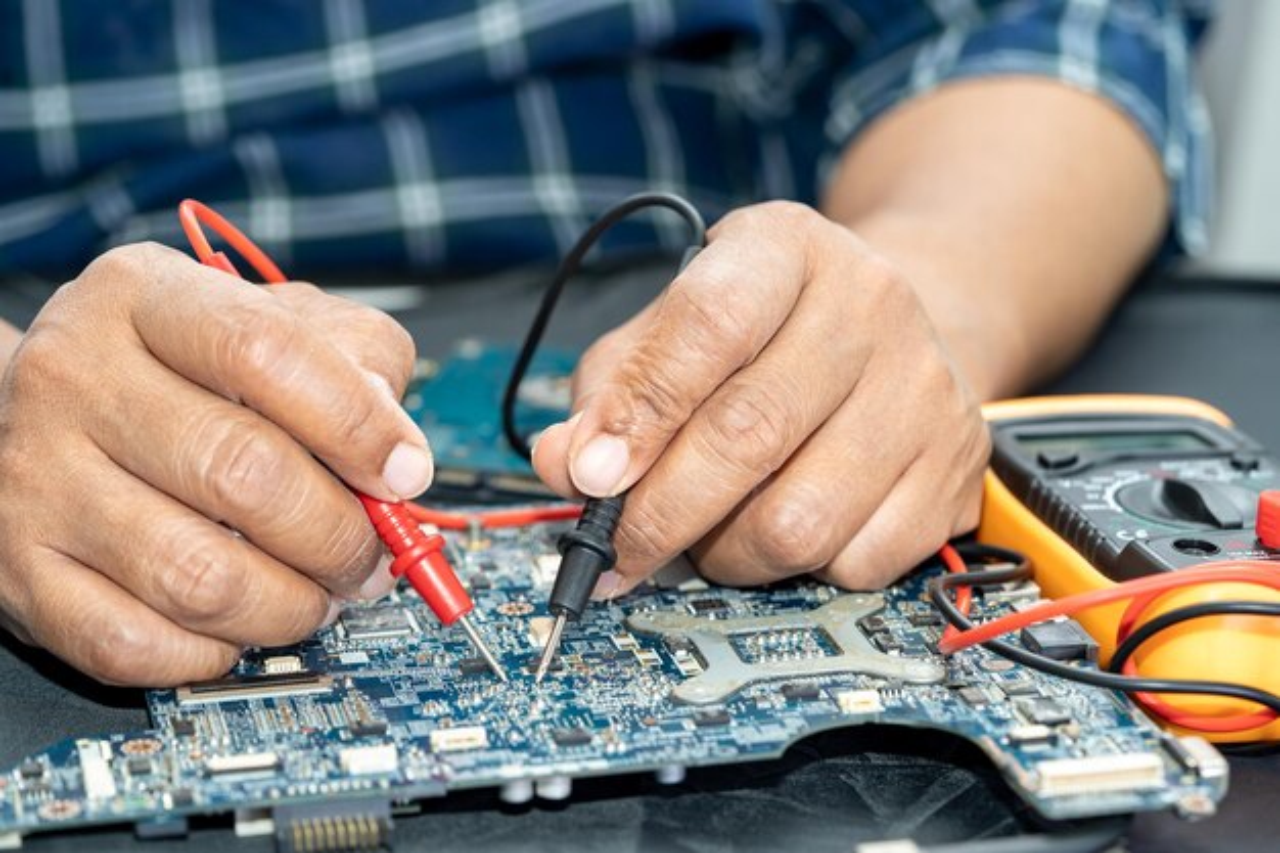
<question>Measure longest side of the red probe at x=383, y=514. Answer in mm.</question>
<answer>139</answer>
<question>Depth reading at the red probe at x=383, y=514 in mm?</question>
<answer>620</answer>
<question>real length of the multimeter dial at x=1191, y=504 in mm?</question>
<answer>36</answer>
